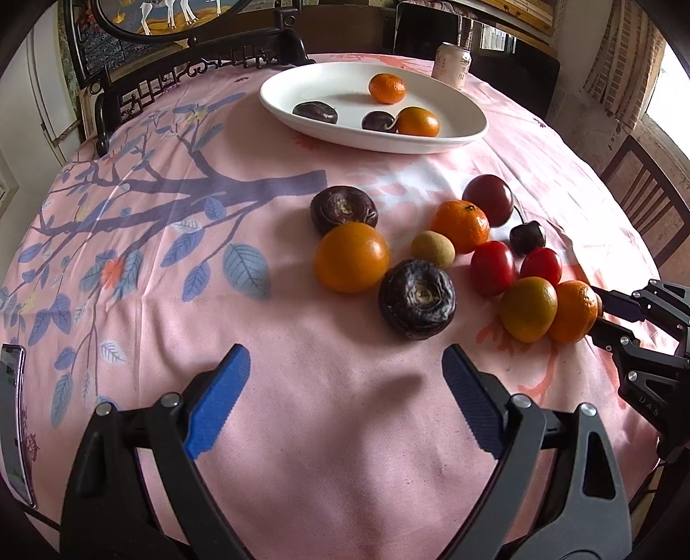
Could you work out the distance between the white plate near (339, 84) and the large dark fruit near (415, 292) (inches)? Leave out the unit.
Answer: 12.6
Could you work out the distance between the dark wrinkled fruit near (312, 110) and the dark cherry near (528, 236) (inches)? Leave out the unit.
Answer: 7.9
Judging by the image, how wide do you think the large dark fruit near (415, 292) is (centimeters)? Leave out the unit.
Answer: 3.9
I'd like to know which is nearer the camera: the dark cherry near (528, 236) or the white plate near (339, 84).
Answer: dark cherry
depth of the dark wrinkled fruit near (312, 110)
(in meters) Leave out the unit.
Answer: 0.198
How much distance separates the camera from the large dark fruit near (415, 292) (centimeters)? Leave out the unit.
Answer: 12.6
